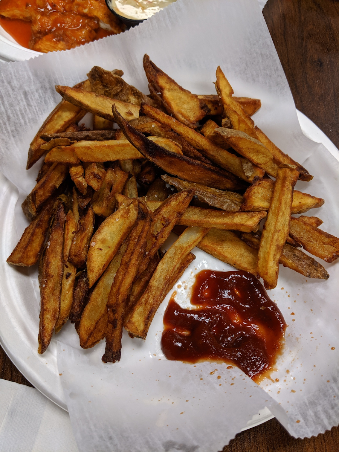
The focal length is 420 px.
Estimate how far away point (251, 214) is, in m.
0.277
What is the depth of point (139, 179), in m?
0.303
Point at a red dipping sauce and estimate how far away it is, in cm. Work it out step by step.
Pixel: (225, 324)
Edges: (164, 318), (285, 328)
Size in the image = √((285 − 164)² + (328 − 318)²) = 121 px
Actual size ≈ 8.8 cm
Distance from the camera = focal length × actual size ÷ size in the image = 420 × 8.8 ÷ 121 = 30.5 cm
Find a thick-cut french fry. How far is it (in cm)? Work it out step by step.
Pixel: (124, 284)
Edges: (106, 362), (144, 203)
Size in the image = √((144 − 106)² + (362 − 203)²) = 163 px
Actual size ≈ 10.0 cm
Distance from the camera = focal length × actual size ÷ size in the image = 420 × 10.0 ÷ 163 = 25.8 cm
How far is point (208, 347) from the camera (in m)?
0.294
